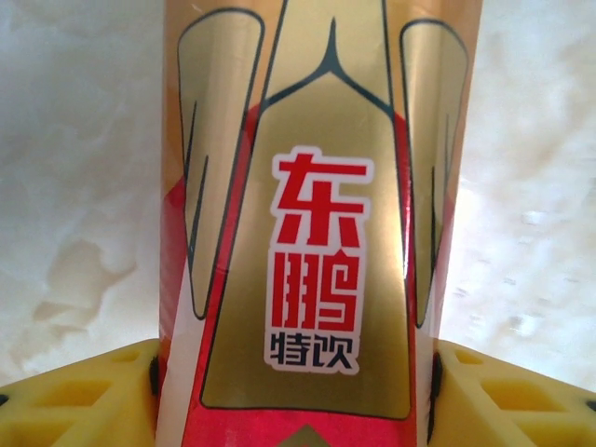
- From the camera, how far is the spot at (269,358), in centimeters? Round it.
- Looking through the camera, the spot at (269,358) is about 7 centimetres away.
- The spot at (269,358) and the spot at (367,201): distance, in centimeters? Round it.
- The actual distance between the spot at (269,358) and the spot at (367,201) is close to 3 centimetres.
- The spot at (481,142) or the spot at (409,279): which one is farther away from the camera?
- For the spot at (481,142) versus the spot at (409,279), the deeper object is the spot at (481,142).
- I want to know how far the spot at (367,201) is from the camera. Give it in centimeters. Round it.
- From the viewpoint of this photo, the spot at (367,201) is 7 centimetres away.
